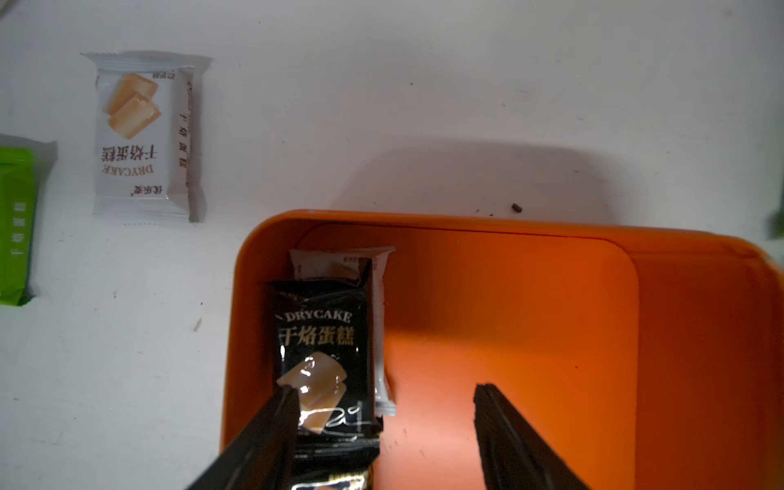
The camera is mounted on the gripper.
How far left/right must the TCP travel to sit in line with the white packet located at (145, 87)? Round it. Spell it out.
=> thirteen centimetres left
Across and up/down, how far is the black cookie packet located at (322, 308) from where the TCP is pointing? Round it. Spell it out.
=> three centimetres left / one centimetre up
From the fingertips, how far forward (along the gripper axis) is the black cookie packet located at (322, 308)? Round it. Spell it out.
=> three centimetres
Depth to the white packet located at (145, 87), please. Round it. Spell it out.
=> fourteen centimetres
